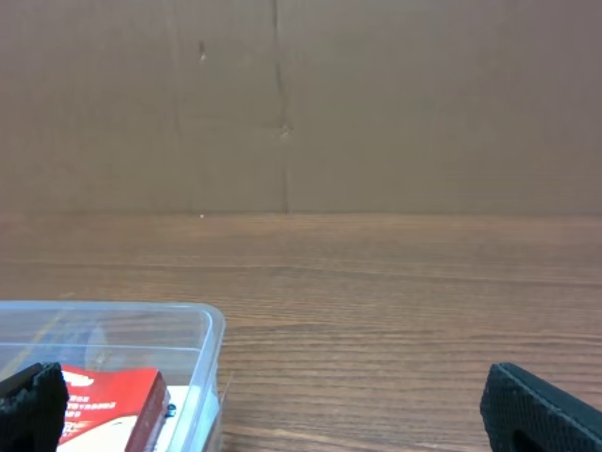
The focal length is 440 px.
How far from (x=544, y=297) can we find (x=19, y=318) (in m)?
0.46

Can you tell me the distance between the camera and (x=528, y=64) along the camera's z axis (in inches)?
20.90

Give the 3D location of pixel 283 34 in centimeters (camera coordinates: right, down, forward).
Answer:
(-2.2, -23.7, 54.3)

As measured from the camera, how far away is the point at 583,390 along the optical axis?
1.100ft

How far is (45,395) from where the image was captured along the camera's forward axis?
8.4 cm

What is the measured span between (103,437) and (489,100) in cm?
54.0

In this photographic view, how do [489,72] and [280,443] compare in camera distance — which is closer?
[280,443]

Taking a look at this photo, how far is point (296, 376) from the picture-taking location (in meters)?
0.35

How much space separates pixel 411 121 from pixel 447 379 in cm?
34.0

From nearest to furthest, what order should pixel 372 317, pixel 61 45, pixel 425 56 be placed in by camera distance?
pixel 372 317
pixel 425 56
pixel 61 45

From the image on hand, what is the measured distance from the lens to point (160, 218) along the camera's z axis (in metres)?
0.66

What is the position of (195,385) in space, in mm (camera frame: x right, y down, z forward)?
(-55, 82, 222)

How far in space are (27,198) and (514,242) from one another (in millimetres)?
724

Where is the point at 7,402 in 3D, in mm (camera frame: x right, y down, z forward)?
(-51, 31, 72)

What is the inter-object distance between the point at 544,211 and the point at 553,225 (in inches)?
1.50

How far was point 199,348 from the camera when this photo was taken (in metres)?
0.28

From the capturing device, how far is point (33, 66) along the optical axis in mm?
591

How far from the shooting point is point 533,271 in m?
0.48

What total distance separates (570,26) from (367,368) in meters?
0.44

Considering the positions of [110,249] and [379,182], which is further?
[379,182]

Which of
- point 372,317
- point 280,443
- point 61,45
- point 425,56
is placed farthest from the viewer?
point 61,45

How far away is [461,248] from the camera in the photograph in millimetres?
535

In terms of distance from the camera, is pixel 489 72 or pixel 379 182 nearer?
pixel 489 72
